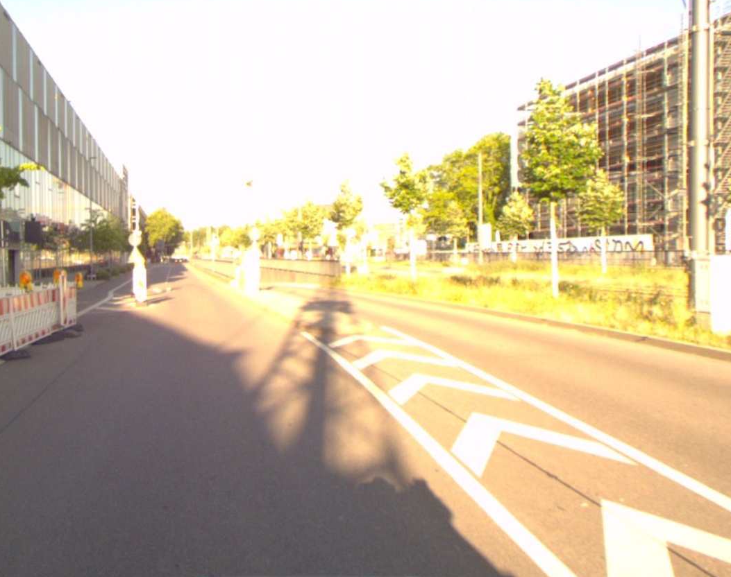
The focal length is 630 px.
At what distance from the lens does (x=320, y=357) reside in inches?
409

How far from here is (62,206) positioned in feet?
172

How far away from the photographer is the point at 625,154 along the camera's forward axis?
240ft

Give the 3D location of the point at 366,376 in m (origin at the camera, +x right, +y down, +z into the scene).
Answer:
(-0.11, 1.19, 8.88)

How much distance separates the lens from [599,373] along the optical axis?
927 centimetres

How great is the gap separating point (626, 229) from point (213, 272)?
44.7 m

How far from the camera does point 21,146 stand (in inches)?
1494

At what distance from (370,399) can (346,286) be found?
2321 cm

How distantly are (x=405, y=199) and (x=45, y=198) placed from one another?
31.9 metres

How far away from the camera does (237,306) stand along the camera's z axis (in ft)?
68.1

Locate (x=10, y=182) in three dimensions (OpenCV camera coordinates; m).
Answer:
(-11.77, -3.49, 18.62)

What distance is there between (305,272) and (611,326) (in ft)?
104

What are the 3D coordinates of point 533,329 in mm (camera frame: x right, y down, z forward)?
(3108, 800, 14215)

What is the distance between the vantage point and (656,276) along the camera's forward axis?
3208cm

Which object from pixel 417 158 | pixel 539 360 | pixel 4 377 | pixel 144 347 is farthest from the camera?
pixel 417 158

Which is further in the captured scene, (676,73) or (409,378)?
(676,73)

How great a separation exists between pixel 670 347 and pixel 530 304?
766 centimetres

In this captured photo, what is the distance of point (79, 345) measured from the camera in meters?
11.4

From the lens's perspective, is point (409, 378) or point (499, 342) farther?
point (499, 342)

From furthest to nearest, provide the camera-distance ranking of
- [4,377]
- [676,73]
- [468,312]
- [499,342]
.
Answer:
[676,73]
[468,312]
[499,342]
[4,377]

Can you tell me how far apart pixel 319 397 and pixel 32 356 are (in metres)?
5.80

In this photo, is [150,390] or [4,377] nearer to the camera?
[150,390]

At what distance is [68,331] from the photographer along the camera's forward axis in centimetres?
1245
